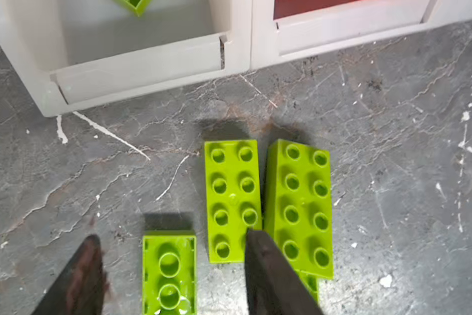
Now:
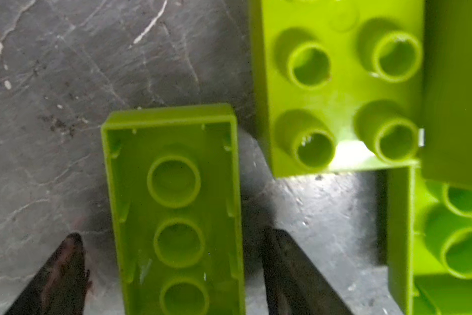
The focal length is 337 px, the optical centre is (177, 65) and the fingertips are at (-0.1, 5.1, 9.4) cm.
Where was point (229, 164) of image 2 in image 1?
[193, 257]
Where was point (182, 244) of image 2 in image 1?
[170, 297]
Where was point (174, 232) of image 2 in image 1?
[167, 290]
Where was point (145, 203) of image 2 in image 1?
[157, 275]
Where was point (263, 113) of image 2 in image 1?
[206, 235]
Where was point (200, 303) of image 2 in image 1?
out of view
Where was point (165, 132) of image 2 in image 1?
[168, 241]
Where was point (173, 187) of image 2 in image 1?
[169, 268]
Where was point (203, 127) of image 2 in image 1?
[184, 240]
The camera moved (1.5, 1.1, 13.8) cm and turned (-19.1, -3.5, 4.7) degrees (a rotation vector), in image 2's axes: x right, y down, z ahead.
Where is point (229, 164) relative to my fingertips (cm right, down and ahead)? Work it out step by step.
Same point in image 1: (193, 257)
Lens distortion: small, but non-square pixels can throw off triangulation
Estimated depth: about 7.9 cm
Right of the camera = (x - centre x) * depth / focal length = (229 - 177) * 7.9 / 337 = 1.2 cm
Down from the camera = (y - centre y) * depth / focal length = (164 - 65) * 7.9 / 337 = 2.3 cm
From the fingertips = (right, down, depth) - fingertips = (1.2, 2.3, 7.9) - (-0.1, 5.1, 9.4) = (1.3, -2.8, -1.5) cm
Would closing now pinch that exact spot? no
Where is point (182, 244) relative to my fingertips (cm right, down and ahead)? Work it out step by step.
Same point in image 1: (170, 297)
Lens distortion: small, but non-square pixels can throw off triangulation
Estimated depth: about 8.5 cm
Right of the camera: about 0.1 cm
Down from the camera: about 4.3 cm
From the fingertips = (right, down, depth) - fingertips = (0.1, 4.3, 8.5) - (-0.1, 5.1, 9.4) = (0.2, -0.8, -0.9) cm
Would closing now pinch that exact spot? maybe
